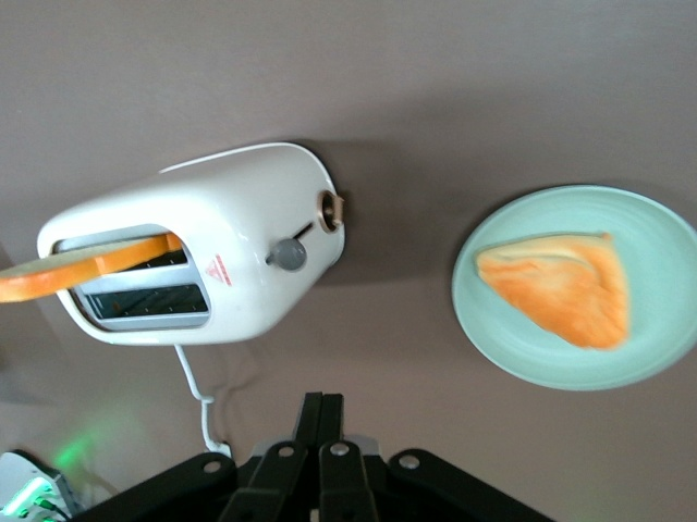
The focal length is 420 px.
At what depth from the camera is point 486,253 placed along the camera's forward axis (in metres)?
0.374

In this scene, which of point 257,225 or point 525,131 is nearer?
point 257,225

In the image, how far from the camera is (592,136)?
1.067ft

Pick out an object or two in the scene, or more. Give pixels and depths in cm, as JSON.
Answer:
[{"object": "brownish dial", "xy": [329, 209], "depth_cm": 37.9}]

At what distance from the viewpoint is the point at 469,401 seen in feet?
1.554

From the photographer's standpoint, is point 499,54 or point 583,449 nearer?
point 499,54

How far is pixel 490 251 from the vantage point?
37.4 cm

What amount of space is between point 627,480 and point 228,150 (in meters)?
0.554

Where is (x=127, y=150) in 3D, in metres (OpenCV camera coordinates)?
(-0.258, -0.128, 0.478)

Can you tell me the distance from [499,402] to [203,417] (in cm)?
41.1

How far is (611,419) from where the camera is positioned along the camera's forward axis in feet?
1.396

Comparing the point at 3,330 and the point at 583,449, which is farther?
the point at 3,330

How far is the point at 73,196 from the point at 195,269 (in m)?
0.350

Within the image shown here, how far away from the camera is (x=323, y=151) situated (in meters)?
0.402

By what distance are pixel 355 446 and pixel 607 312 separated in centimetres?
32.2

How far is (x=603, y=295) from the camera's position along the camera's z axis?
1.128 ft

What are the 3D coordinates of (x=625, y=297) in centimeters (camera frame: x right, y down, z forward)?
(22.9, 3.0, 35.0)

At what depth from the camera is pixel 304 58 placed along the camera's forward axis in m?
0.371
